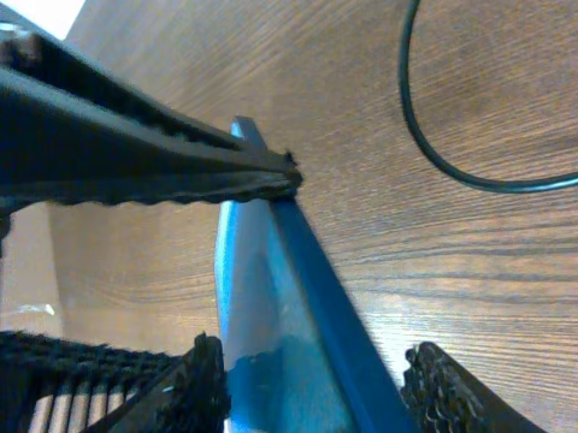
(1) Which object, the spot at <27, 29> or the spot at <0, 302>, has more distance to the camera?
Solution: spot at <0, 302>
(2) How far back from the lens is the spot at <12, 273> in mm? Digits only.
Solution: 742
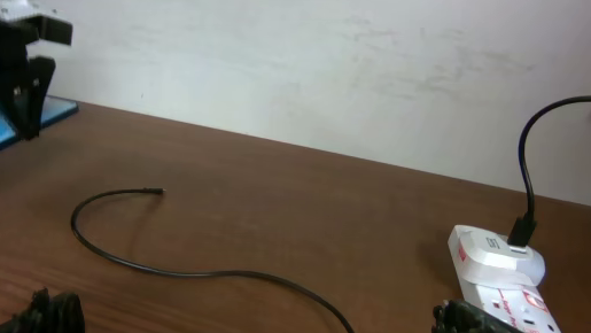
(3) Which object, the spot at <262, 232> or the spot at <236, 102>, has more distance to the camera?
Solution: spot at <236, 102>
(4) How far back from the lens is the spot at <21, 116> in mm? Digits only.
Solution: 322
